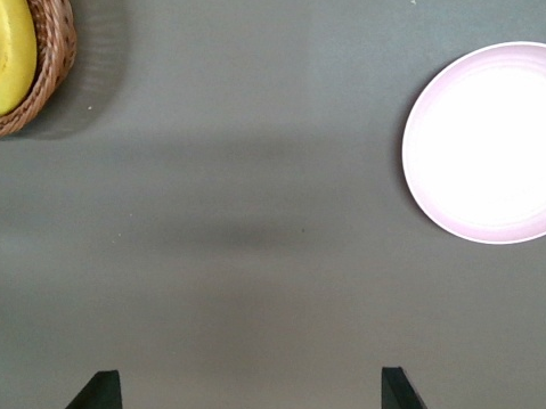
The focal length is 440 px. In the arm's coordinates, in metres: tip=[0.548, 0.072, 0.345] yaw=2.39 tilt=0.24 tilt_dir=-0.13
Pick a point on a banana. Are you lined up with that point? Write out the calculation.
Banana: pixel (2, 89)
Going straight down, the gripper lands at: (327, 192)
Offset right in the image ≈ -0.330 m
Offset up in the image ≈ 0.116 m
Image right, in the arm's axes = (cos(yaw), sin(yaw)) = (cos(2.39), sin(2.39)) = (-0.731, 0.683)
Image up, in the arm's axes = (-sin(yaw), cos(yaw)) = (-0.683, -0.731)
Move = offset right * image right + offset up * image up = -0.330 * (-0.731, 0.683) + 0.116 * (-0.683, -0.731) = (0.162, -0.310) m
Goal = tip + move = (0.548, 0.072) + (0.162, -0.310) = (0.710, -0.238) m
Length of the move = sqrt(0.162^2 + (-0.310)^2) = 0.350 m
Lined up (within 0.02 m)? 0.350 >= 0.02, so no
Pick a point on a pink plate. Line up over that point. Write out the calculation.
Pink plate: pixel (510, 140)
Going straight down, the gripper lands at: (327, 192)
Offset right in the image ≈ 0.182 m
Offset up in the image ≈ 0.060 m
Image right, in the arm's axes = (cos(yaw), sin(yaw)) = (cos(2.39), sin(2.39)) = (-0.731, 0.683)
Image up, in the arm's axes = (-sin(yaw), cos(yaw)) = (-0.683, -0.731)
Move = offset right * image right + offset up * image up = 0.182 * (-0.731, 0.683) + 0.060 * (-0.683, -0.731) = (-0.174, 0.080) m
Goal = tip + move = (0.548, 0.072) + (-0.174, 0.080) = (0.374, 0.152) m
Length of the move = sqrt((-0.174)^2 + 0.080^2) = 0.192 m
Already lined up (within 0.02 m)? 0.192 >= 0.02, so no
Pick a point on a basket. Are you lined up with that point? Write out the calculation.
Basket: pixel (51, 9)
Going straight down, the gripper lands at: (327, 192)
Offset right in the image ≈ -0.261 m
Offset up in the image ≈ 0.189 m
Image right, in the arm's axes = (cos(yaw), sin(yaw)) = (cos(2.39), sin(2.39)) = (-0.731, 0.683)
Image up, in the arm's axes = (-sin(yaw), cos(yaw)) = (-0.683, -0.731)
Move = offset right * image right + offset up * image up = -0.261 * (-0.731, 0.683) + 0.189 * (-0.683, -0.731) = (0.062, -0.316) m
Goal = tip + move = (0.548, 0.072) + (0.062, -0.316) = (0.610, -0.244) m
Length of the move = sqrt(0.062^2 + (-0.316)^2) = 0.322 m
Lined up (within 0.02 m)? 0.322 >= 0.02, so no
